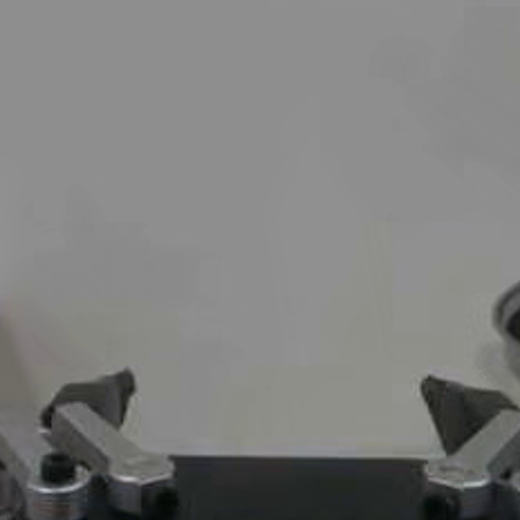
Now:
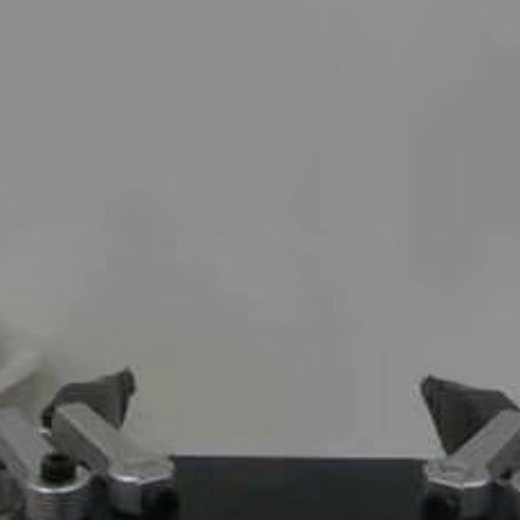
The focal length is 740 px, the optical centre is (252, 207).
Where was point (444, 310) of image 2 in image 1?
[394, 251]
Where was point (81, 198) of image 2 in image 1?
[30, 148]
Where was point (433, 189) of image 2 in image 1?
[382, 131]
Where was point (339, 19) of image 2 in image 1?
out of view
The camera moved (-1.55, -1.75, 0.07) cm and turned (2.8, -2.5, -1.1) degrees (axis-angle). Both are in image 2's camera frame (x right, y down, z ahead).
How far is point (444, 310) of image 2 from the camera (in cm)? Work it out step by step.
Match in image 1: (394, 251)
Lens distortion: small
Without the rotation = (394, 251) rotated by (-2.8, 2.5, 1.1) degrees = (427, 291)
Shift in y = 291 - 310 = -19 px
Pixels from centre = 291 - 207 = 84 px
Depth = (focal length × move down - pixels from centre × move ahead) / shift = (740 × (-1.75) - 84 × 0.07) / (-19) = (-1295 - 5.88) / (-19) = -1300.88 / (-19) = 68.5 cm
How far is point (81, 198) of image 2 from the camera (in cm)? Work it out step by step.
Match in image 1: (30, 148)
Lens distortion: small
Without the rotation = (30, 148) rotated by (-2.8, 2.5, 1.1) degrees = (66, 181)
Shift in y = 181 - 198 = -17 px
Pixels from centre = 181 - 207 = -26 px
Depth = (focal length × move down - pixels from centre × move ahead) / shift = (740 × (-1.75) - (-26) × 0.07) / (-17) = (-1295 - (-1.82)) / (-17) = -1293.18 / (-17) = 76.1 cm
